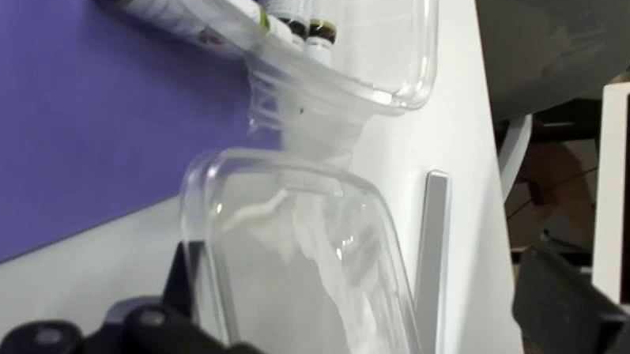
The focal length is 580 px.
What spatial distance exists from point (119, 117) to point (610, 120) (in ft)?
1.32

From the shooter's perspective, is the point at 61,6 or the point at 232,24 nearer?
the point at 61,6

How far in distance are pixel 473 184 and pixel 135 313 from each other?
0.45 metres

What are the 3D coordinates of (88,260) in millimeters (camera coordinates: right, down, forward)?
(-73, 27, 179)

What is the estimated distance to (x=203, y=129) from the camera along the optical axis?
229mm

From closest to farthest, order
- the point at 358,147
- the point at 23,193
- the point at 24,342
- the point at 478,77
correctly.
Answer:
the point at 24,342
the point at 23,193
the point at 358,147
the point at 478,77

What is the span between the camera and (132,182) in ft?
0.64

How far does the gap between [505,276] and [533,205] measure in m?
1.51

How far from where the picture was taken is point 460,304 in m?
0.49

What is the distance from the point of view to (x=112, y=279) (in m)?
0.19

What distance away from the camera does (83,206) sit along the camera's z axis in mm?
178

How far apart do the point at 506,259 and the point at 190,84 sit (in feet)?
1.57

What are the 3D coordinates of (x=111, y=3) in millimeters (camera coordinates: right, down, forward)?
(-67, -57, 187)

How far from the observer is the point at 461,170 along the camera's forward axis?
0.51 meters

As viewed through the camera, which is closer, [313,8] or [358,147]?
[313,8]

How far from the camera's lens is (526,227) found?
6.583 ft

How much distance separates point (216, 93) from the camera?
23.7 centimetres

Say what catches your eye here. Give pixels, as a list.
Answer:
- lid [299, 268]
- open bowl [382, 14]
